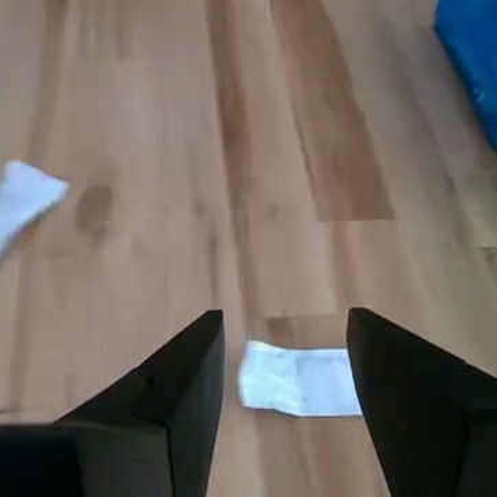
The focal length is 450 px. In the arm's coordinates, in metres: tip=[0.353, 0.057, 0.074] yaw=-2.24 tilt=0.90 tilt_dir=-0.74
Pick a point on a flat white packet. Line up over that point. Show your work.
Flat white packet: pixel (300, 380)
Going straight down, the gripper lands at: (258, 400)
Offset right in the picture ≈ 0.018 m
Offset up in the picture ≈ 0.008 m
Picture right, in the arm's axes = (cos(yaw), sin(yaw)) = (cos(-2.24), sin(-2.24)) = (-0.620, -0.784)
Picture up, in the arm's axes = (-sin(yaw), cos(yaw)) = (0.784, -0.620)
Move = offset right × picture right + offset up × picture up = 0.018 × (-0.620, -0.784) + 0.008 × (0.784, -0.620) = (-0.005, -0.019) m
Goal = tip + move = (0.353, 0.057) + (-0.005, -0.019) = (0.348, 0.038) m
Distance to move = √((-0.005)² + (-0.019)²) = 0.01965 m
Lined up already (within 0.02 m)? 0.01965 < 0.02, so yes
